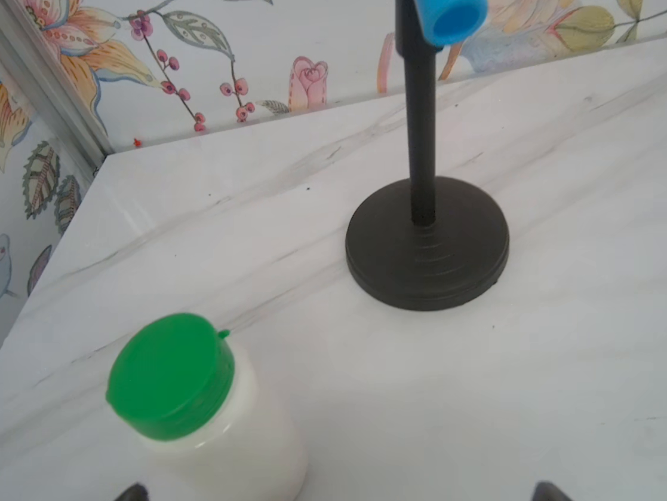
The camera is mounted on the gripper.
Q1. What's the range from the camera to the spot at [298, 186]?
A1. Somewhere near 14.6 inches.

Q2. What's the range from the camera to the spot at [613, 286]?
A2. Roughly 9.5 inches.

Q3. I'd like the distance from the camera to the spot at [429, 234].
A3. 11.0 inches from the camera.

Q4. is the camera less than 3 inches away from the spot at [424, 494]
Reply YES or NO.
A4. NO

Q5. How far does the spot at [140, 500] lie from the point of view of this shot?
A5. Its depth is about 3.4 inches.

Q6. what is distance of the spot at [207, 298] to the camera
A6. About 11.9 inches from the camera.

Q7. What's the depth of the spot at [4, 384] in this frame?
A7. About 11.3 inches.

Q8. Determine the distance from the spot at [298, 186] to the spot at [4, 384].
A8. Just about 10.4 inches.

